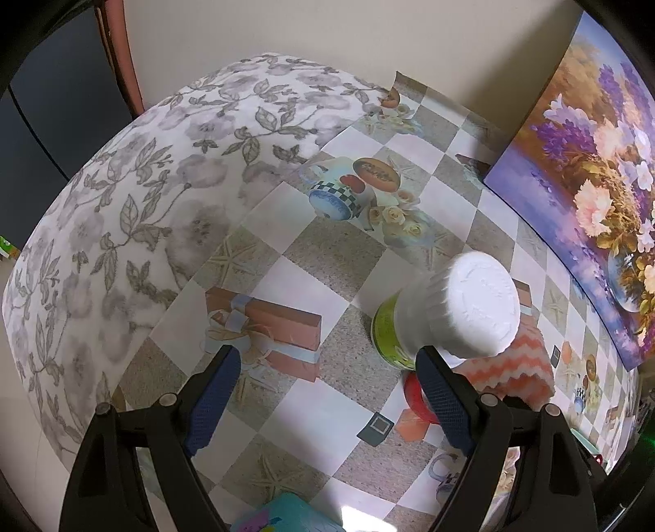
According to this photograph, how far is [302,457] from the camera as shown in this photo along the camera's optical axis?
153 mm

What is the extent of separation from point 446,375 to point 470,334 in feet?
0.068

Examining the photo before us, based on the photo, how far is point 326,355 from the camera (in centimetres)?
18.1

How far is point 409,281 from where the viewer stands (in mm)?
209

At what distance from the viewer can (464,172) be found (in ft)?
0.891

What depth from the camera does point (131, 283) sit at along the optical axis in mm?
177

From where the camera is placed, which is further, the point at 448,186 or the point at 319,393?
the point at 448,186

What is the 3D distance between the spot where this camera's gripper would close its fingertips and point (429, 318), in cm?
5.6

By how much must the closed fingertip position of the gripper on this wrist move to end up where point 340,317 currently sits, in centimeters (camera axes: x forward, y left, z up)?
(6.1, -1.1, 0.7)

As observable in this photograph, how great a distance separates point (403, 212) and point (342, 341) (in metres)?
0.138

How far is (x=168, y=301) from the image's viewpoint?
0.178 metres

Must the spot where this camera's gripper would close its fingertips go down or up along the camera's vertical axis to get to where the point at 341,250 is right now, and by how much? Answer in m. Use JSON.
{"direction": "up", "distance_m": 0.060}

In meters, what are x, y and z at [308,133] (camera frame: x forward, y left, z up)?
(0.257, 0.021, 0.173)

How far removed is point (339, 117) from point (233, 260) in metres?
0.230

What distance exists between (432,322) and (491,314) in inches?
1.16

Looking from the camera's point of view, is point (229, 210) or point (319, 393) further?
point (229, 210)

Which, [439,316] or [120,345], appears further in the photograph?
[120,345]

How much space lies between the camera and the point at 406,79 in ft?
0.850

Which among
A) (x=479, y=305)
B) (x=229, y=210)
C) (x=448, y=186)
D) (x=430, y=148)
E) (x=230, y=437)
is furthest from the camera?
(x=430, y=148)

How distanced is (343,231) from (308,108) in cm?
19.9

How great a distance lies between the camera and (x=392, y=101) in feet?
0.968

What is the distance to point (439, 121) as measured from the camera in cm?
28.1

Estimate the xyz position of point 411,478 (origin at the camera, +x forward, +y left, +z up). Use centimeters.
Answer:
(15.2, -7.1, -16.4)

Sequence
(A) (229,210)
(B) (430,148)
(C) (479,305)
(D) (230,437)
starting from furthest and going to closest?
(B) (430,148) > (A) (229,210) > (D) (230,437) > (C) (479,305)

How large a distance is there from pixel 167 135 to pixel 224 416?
33.4 cm

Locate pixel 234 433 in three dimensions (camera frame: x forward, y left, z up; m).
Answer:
(0.153, 0.068, -0.113)

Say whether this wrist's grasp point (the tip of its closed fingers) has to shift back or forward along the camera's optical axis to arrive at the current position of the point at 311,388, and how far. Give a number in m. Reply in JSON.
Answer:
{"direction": "forward", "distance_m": 0.041}
